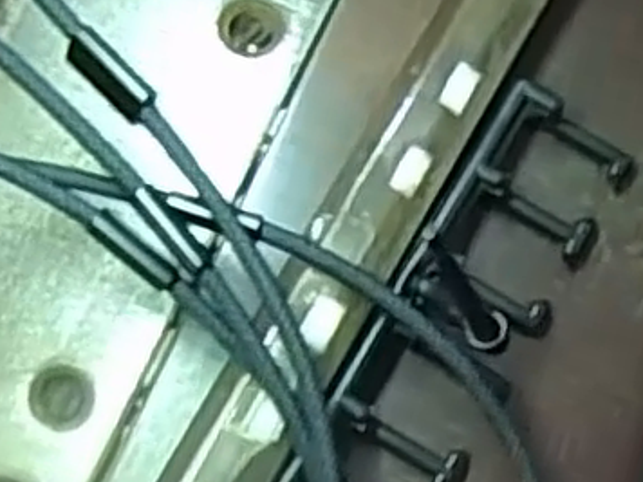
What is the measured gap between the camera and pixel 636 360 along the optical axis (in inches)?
10.59

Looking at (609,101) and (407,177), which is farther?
(609,101)

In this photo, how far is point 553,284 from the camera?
0.27m

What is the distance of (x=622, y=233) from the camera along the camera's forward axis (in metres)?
0.28

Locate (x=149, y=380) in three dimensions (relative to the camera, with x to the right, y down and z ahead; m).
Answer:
(-0.038, 0.031, 0.264)

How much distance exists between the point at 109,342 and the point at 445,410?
7.5cm

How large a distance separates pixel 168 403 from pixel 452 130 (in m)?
0.09

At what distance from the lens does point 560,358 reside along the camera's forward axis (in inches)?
10.60

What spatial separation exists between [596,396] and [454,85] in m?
0.08

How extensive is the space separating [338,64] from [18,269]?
0.09 metres

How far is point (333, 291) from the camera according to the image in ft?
0.82

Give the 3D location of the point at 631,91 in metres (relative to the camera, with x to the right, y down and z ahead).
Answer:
(0.073, -0.035, 0.284)

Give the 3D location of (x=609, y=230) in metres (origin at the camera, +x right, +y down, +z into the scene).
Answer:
(0.066, -0.002, 0.277)

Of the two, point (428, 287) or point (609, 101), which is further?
point (609, 101)

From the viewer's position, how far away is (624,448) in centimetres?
26.4

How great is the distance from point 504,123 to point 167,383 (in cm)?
9.4

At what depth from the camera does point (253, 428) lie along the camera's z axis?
0.790ft

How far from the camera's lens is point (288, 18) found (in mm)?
286

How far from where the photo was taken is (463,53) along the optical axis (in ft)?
0.86
